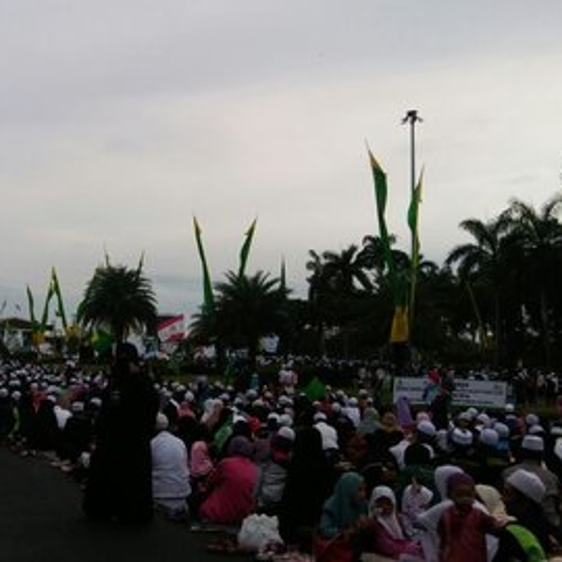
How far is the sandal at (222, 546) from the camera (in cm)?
731.4
